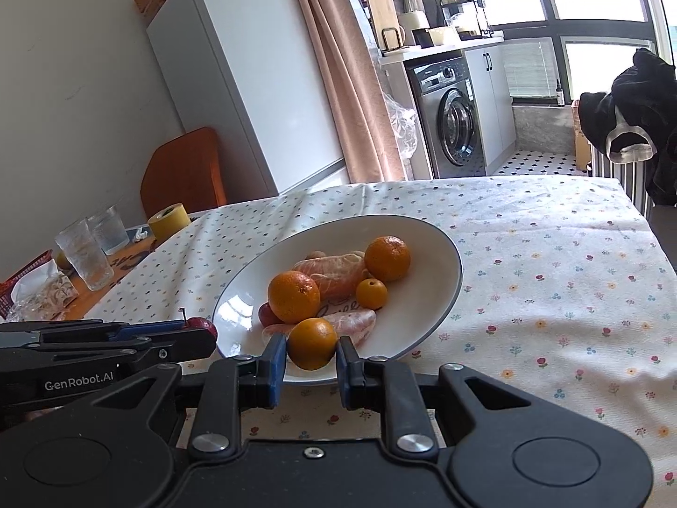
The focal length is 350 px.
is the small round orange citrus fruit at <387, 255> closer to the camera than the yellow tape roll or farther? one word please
Closer

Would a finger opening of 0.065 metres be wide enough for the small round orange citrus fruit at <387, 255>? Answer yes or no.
Yes

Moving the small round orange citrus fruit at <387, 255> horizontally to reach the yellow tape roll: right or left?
Left

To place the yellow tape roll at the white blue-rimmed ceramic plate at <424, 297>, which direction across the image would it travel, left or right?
Right

